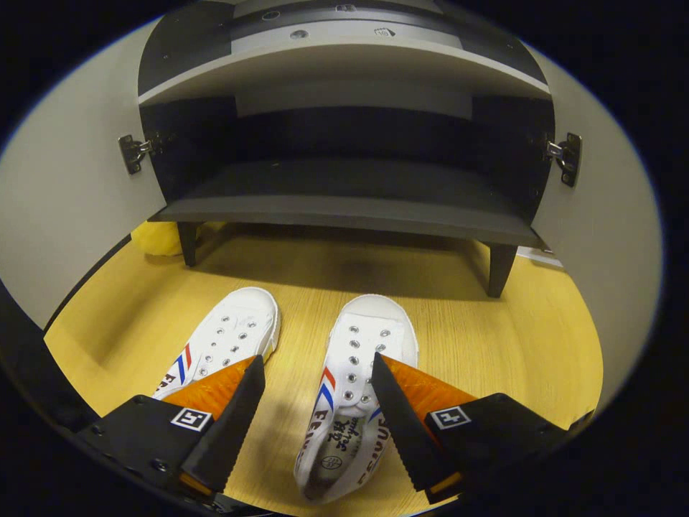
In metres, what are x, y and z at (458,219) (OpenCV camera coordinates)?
(0.110, -0.042, 0.197)

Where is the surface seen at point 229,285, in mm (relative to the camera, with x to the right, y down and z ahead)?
(-151, 40, 272)

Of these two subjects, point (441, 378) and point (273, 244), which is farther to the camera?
point (273, 244)

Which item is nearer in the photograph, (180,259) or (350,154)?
(180,259)

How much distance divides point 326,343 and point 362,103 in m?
0.414

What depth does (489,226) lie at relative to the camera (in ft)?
0.619

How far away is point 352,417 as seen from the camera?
0.128 metres

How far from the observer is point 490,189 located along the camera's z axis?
10.69 inches

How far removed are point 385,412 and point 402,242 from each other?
0.293 metres

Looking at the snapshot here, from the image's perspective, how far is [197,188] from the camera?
0.875 ft

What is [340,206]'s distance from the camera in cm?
20.5

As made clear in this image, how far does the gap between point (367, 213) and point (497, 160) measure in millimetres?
255

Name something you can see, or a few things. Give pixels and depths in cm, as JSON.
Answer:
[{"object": "cabinet leg", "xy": [186, 248], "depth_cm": 27.4}]

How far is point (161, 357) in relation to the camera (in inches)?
6.80

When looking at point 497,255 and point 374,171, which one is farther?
point 374,171

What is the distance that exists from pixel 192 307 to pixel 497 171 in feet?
1.567

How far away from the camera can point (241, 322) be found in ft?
0.641

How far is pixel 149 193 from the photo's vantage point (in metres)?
0.190
